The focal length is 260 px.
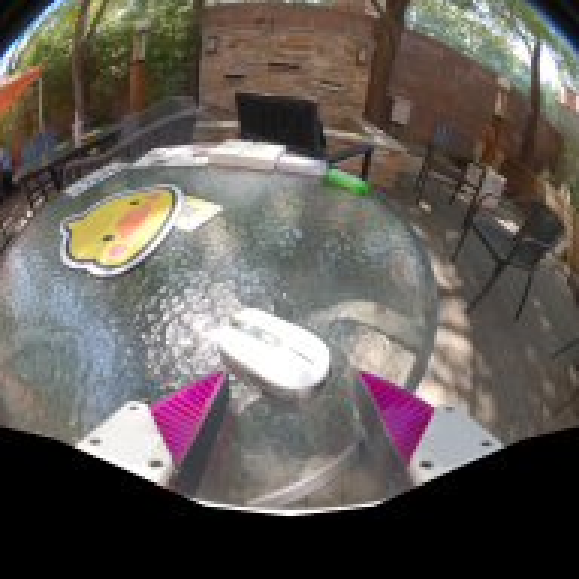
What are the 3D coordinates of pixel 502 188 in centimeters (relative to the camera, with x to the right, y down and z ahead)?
(291.1, -132.9, 248.0)

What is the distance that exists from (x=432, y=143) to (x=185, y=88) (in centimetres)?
345.7

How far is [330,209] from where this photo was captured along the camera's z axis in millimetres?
424

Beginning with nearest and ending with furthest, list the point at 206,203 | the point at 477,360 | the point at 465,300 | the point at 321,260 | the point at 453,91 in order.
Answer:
the point at 321,260
the point at 206,203
the point at 477,360
the point at 465,300
the point at 453,91

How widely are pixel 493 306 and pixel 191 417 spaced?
192.9cm

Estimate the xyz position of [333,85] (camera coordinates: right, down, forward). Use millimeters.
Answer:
(668, -3072, 3072)

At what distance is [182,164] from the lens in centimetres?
51.6

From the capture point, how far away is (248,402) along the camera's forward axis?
0.194m

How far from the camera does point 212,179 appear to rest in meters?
0.468

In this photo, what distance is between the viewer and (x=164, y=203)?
38.6cm

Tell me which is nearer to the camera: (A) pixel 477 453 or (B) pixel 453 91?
(A) pixel 477 453

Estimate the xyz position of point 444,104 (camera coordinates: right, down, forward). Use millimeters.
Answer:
(2784, -3253, 3147)

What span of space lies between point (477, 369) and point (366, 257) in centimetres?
123.0

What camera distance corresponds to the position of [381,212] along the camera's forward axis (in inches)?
17.39

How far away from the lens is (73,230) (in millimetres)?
318

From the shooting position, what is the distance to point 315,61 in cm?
278.2

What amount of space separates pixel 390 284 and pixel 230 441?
0.816 ft

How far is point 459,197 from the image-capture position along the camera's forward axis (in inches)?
106.66

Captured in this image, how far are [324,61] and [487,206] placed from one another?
3.184 metres

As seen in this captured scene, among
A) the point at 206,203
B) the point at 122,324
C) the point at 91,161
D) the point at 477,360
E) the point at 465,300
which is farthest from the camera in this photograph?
the point at 465,300

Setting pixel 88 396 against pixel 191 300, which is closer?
pixel 88 396

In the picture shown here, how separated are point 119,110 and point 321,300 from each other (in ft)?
14.525

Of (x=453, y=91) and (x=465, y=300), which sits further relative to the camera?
(x=453, y=91)
